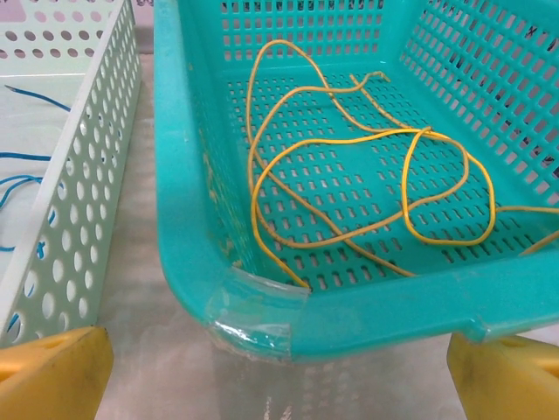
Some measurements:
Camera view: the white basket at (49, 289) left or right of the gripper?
Left

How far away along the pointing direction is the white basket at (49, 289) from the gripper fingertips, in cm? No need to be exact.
3 centimetres

